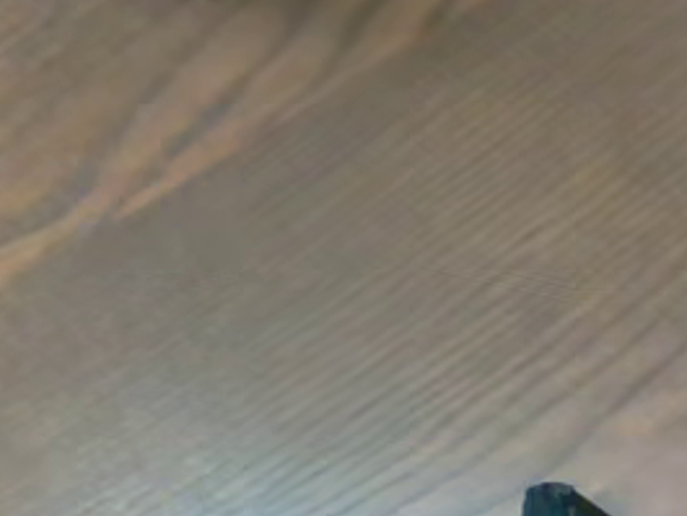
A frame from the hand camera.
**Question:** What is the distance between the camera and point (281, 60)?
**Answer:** About 13.0 inches.

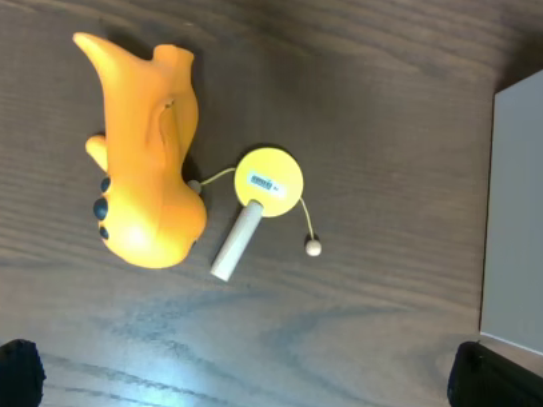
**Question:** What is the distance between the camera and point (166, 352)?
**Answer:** About 12.0 inches.

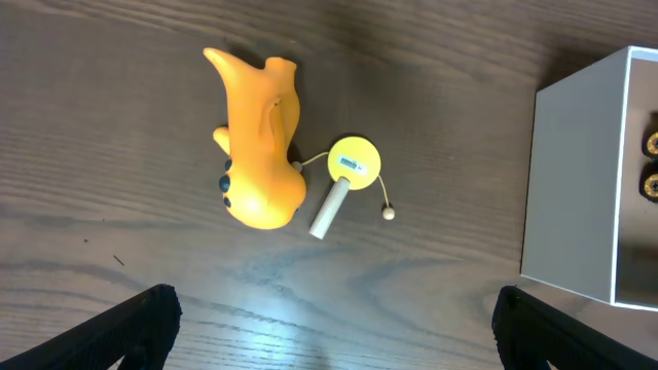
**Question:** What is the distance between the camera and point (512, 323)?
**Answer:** About 3.3 inches.

